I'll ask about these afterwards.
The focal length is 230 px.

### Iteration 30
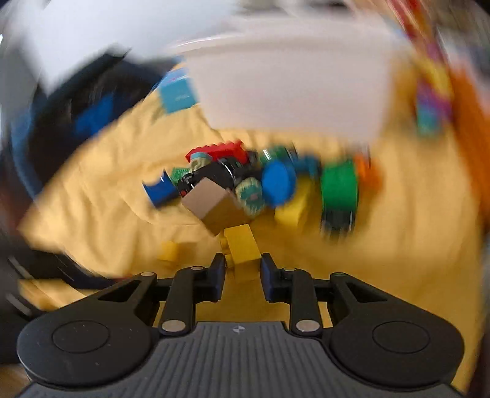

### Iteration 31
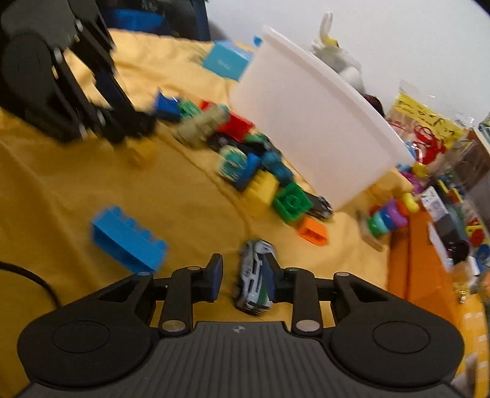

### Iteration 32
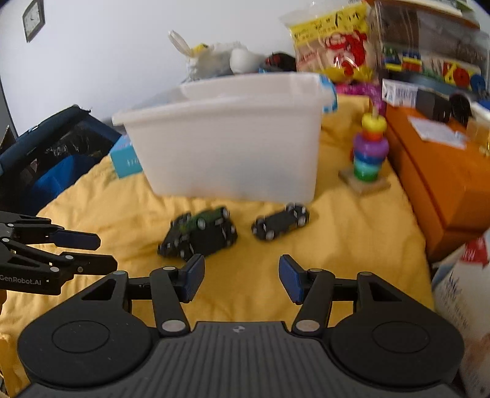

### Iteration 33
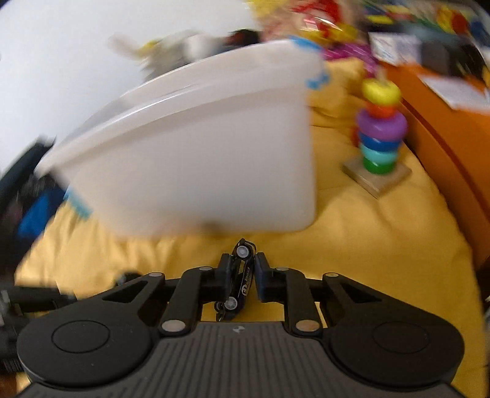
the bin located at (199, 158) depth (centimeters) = 15
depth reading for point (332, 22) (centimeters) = 29
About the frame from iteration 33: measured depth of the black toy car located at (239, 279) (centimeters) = 13
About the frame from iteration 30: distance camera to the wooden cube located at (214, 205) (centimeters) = 17
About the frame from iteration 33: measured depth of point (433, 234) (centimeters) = 14
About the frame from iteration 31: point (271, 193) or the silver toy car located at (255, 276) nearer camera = silver toy car located at (255, 276)
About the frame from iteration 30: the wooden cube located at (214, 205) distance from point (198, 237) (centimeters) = 6
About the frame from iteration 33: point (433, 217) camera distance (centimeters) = 15
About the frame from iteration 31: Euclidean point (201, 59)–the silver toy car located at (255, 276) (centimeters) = 43
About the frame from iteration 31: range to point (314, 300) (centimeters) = 7
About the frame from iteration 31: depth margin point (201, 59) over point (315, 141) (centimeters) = 11
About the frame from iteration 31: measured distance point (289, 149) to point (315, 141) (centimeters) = 4
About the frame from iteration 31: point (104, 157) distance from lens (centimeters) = 17
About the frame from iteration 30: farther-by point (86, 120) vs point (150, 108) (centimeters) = 17
